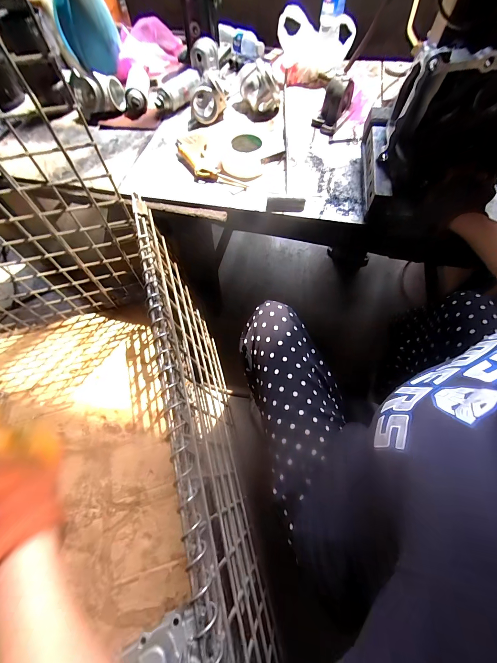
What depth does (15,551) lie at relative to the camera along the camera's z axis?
21.5 cm

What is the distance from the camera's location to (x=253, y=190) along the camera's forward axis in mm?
623

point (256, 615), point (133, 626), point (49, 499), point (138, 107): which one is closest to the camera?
point (49, 499)

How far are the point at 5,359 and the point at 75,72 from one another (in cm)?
79.1

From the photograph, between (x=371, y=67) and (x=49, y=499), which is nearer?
(x=49, y=499)

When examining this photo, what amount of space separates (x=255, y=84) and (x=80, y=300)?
2.514ft

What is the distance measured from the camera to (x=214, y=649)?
0.27 metres

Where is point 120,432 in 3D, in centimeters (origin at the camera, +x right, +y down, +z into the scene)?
(-33.2, 26.0, 70.1)

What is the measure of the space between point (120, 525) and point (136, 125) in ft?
3.28

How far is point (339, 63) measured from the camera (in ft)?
3.04

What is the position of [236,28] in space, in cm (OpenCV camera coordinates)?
(-3.8, -95.3, 85.1)

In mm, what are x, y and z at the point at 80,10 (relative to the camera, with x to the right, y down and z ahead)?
(-427, -813, 685)

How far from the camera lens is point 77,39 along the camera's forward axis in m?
0.72

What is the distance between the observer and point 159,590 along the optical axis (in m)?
0.56

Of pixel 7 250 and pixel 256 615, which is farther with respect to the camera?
pixel 7 250

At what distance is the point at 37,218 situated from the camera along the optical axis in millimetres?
542

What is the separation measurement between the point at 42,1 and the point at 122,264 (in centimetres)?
63.9

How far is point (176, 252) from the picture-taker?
0.77m

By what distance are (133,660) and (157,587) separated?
103mm

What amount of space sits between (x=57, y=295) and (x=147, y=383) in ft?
1.14

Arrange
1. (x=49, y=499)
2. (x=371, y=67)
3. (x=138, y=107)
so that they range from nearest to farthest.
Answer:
1. (x=49, y=499)
2. (x=138, y=107)
3. (x=371, y=67)

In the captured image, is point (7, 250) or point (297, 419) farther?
point (7, 250)

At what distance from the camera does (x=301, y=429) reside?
1.405 ft
